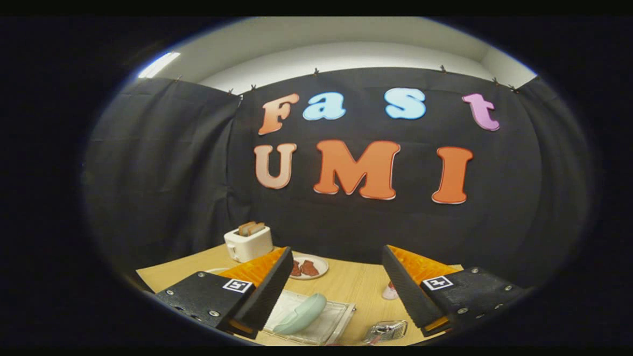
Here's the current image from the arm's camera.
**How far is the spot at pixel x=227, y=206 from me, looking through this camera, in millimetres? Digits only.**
1088

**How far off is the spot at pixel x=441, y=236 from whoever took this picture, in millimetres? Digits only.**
580

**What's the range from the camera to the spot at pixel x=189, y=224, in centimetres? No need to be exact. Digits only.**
88

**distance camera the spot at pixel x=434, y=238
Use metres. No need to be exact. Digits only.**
0.59

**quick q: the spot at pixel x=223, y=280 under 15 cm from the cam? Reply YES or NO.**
YES

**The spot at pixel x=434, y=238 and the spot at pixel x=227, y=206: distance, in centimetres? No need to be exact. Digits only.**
123

